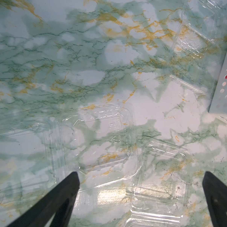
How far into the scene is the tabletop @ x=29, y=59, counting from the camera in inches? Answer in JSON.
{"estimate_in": 8.4}

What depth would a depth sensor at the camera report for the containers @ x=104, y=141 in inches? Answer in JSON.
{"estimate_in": 8.6}

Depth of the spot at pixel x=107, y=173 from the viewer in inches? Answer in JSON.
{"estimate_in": 8.6}

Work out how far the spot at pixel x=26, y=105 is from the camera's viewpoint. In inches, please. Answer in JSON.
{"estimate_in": 8.4}

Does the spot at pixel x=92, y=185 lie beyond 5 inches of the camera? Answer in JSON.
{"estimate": true}

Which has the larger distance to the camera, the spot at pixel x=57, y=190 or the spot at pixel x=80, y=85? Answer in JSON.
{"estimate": "spot at pixel x=80, y=85"}

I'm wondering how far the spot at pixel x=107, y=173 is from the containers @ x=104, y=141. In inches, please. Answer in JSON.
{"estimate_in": 1.9}

